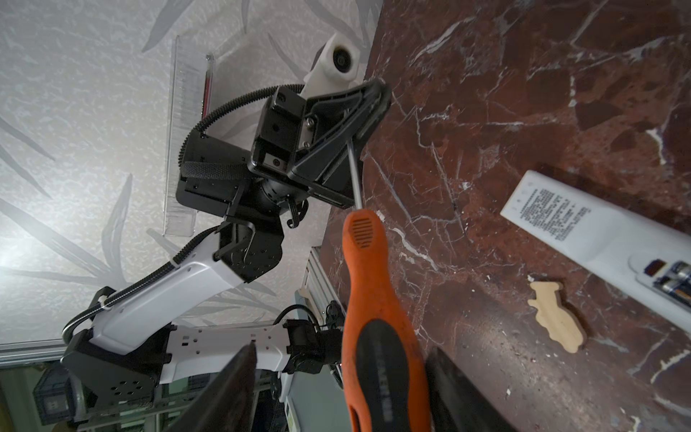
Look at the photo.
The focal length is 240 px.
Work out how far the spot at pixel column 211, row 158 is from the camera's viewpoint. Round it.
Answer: 23 centimeters
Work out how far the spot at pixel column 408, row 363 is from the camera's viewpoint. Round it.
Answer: 7 centimeters
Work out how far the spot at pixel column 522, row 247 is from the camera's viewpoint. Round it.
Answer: 25 centimeters
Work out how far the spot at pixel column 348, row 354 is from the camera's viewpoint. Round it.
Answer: 8 centimeters
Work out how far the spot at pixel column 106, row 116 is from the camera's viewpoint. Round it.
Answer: 49 centimeters
